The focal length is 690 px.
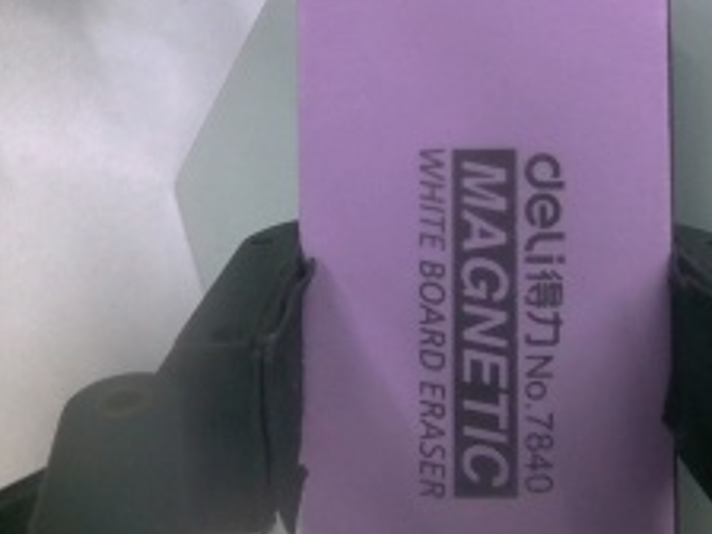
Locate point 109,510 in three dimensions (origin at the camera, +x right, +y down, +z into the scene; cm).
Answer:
(-1.9, 1.9, 5.6)

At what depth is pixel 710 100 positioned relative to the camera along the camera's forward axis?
0.302 ft

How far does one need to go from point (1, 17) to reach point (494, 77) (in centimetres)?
28.1

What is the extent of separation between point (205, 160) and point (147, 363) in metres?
0.070

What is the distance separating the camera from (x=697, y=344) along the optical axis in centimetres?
7.8

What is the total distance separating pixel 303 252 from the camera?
3.63 inches

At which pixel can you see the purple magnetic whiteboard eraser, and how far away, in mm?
(484, 246), 86 mm

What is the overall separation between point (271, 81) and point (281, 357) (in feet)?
0.458

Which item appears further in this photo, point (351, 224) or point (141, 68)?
point (141, 68)

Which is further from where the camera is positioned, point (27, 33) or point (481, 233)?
point (27, 33)

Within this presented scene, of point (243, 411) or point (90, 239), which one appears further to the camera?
point (90, 239)

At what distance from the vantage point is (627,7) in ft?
0.270

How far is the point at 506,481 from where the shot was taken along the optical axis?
0.283 feet

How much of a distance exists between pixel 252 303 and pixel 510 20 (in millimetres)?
47

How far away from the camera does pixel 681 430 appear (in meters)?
0.082

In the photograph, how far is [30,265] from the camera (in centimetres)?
24.3

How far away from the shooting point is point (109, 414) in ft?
0.222

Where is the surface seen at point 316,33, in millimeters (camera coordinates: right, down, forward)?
(-5, -31, 91)
